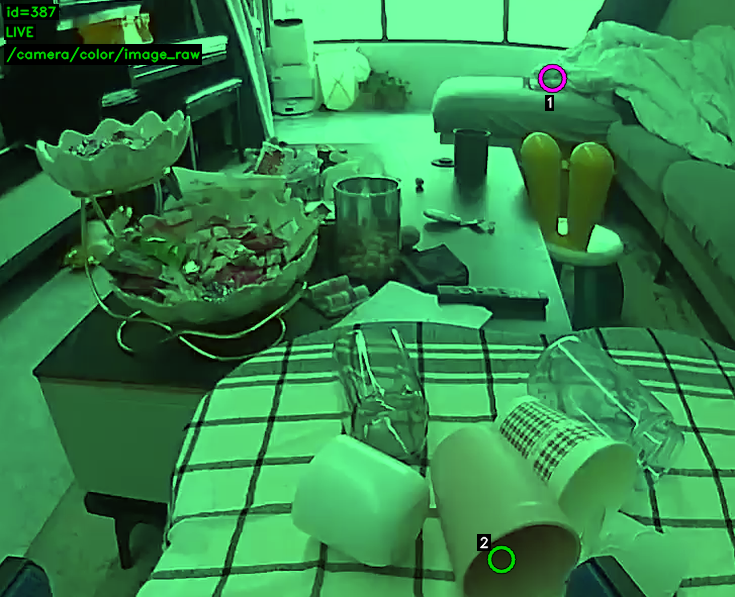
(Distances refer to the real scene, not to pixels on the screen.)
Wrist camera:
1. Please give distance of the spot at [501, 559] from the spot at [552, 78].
108.9in.
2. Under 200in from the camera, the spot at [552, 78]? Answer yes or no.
Yes.
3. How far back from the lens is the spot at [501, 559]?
13.3in.
